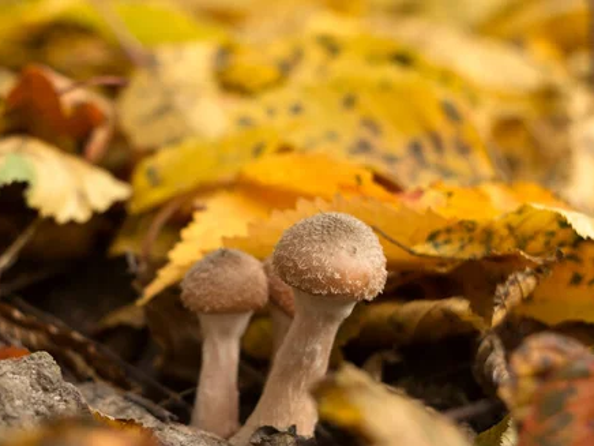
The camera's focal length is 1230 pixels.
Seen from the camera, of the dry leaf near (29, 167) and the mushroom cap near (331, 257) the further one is the dry leaf.
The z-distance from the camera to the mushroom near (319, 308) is 9.6 in.
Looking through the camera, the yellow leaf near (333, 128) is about 13.4 in away.
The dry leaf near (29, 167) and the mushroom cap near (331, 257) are 3.7 in apart.
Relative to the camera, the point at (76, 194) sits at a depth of 11.8 in.
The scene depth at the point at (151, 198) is 12.0 in.
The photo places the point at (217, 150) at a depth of 12.6 in.
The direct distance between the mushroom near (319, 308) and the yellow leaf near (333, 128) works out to 4.3 in.
